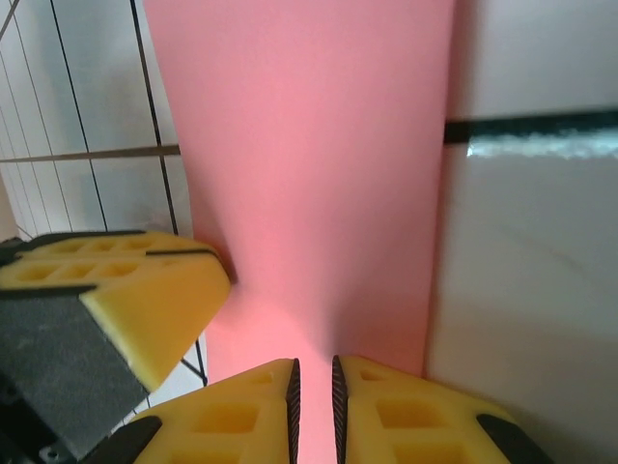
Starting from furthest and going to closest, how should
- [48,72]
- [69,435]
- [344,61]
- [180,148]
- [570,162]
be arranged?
[48,72]
[180,148]
[69,435]
[344,61]
[570,162]

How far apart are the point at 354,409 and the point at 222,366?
98mm

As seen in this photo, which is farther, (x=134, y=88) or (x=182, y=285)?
(x=134, y=88)

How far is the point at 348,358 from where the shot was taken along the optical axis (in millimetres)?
86

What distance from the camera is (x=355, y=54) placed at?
71 millimetres

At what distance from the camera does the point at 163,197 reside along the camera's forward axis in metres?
0.153

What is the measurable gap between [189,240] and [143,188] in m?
0.051

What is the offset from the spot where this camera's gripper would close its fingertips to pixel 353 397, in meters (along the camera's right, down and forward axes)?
(0.006, -0.005, -0.024)

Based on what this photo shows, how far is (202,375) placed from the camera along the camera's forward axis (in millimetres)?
172

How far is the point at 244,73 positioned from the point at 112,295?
0.066 meters

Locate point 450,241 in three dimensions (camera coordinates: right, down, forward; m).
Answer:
(0.025, 0.001, 0.067)

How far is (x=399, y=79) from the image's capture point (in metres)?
0.066

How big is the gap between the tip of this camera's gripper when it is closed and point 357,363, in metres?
0.015

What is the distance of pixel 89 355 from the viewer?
0.334 ft

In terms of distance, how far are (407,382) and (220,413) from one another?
0.036 m

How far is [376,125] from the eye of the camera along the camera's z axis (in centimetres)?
7.2

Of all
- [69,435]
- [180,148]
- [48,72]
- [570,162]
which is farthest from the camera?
[48,72]

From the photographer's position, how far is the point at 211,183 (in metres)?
0.122

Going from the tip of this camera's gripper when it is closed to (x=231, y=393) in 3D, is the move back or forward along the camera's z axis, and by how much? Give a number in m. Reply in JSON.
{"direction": "back", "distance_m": 0.021}

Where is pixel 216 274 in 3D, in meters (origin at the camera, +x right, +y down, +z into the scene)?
(-0.029, 0.012, 0.121)

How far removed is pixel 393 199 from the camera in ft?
0.241

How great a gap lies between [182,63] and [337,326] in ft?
0.298

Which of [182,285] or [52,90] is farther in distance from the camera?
[52,90]

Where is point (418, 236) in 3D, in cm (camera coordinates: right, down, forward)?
(2.1, 0.0, 7.2)

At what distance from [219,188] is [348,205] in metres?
0.052

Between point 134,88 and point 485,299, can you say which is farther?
point 134,88

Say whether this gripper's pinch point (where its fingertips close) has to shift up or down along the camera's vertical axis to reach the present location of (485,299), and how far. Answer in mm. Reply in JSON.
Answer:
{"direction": "up", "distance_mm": 24}
